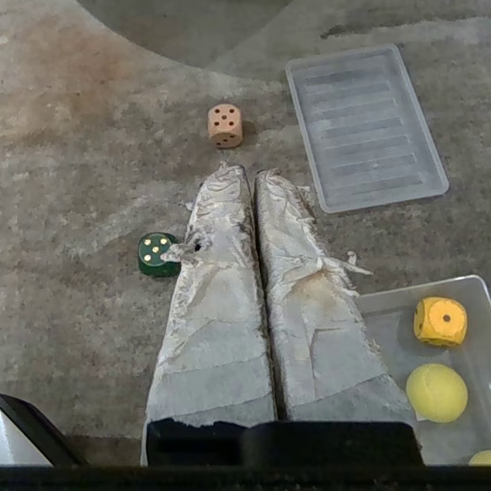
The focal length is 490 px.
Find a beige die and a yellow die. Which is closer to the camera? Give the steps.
Beige die: pixel (225, 126), depth: about 73.4 cm
Yellow die: pixel (441, 321), depth: about 59.4 cm
Depths: 59.4 < 73.4
Closer: yellow die
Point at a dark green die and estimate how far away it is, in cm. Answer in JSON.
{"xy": [156, 254], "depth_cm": 66.5}
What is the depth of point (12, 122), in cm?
83.1
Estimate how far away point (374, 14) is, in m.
0.85
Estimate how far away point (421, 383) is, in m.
0.57
